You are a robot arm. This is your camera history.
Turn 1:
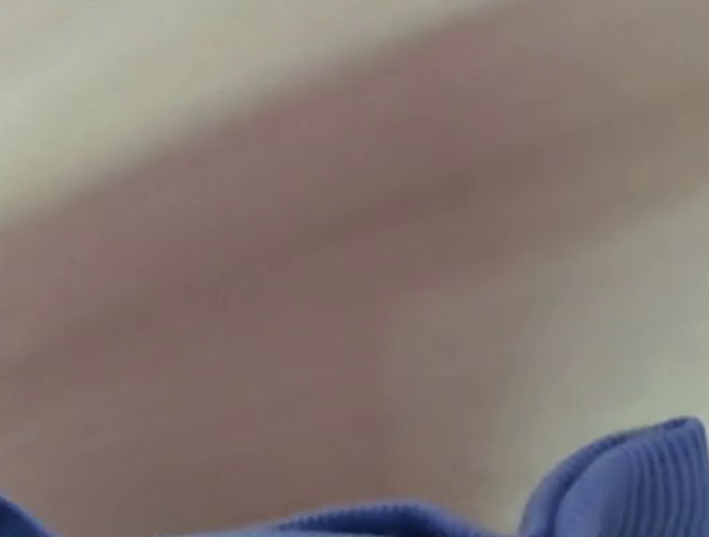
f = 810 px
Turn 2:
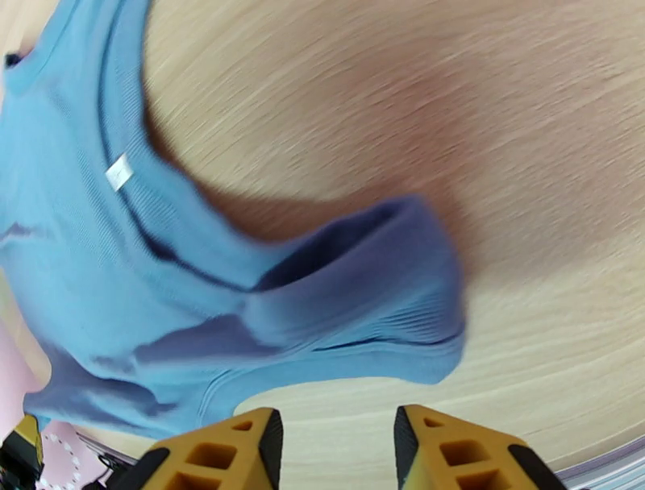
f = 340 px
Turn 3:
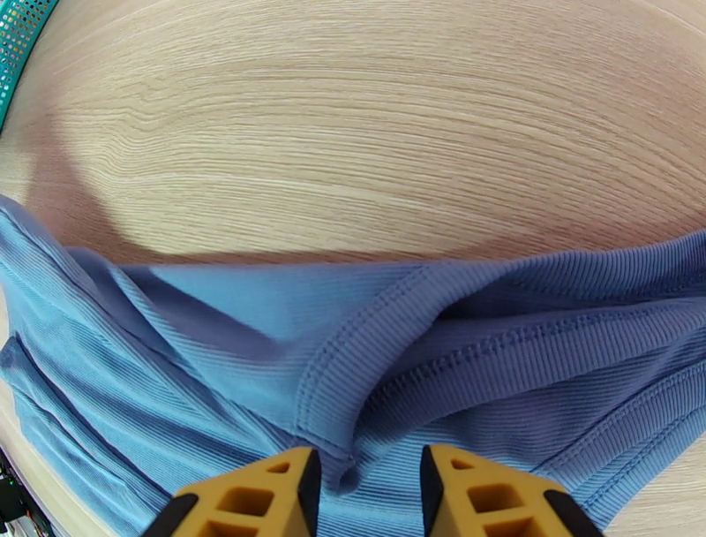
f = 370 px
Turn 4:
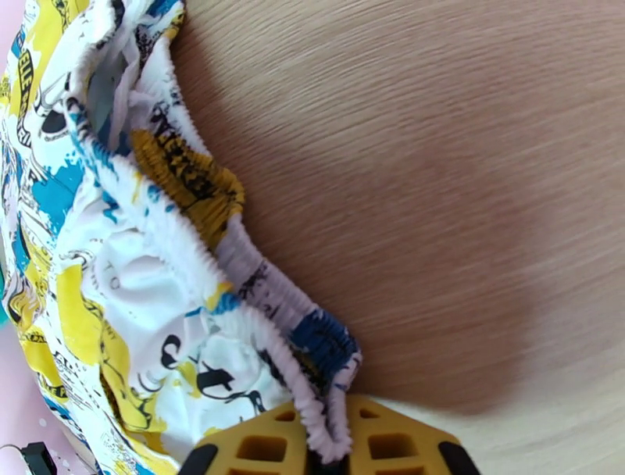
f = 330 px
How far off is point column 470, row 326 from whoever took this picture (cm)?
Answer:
8.0 cm.
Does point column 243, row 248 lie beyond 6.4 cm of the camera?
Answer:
Yep.
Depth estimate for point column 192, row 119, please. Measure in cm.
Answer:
10.0 cm.
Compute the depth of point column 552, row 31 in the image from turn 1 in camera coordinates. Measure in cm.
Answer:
33.3 cm.
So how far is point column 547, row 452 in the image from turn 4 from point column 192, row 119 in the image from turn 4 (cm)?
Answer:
17.3 cm.
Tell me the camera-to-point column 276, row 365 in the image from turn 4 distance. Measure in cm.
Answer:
7.4 cm.
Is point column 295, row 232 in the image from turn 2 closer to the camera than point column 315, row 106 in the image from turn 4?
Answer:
Nope.
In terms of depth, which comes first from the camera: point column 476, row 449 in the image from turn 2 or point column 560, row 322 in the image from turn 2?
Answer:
Point column 476, row 449 in the image from turn 2.
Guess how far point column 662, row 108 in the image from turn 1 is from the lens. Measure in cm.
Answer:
30.8 cm.
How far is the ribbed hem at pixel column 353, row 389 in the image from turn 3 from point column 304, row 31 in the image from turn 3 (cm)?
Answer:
13.9 cm.
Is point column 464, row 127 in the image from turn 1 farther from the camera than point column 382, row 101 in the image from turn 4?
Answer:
Yep.
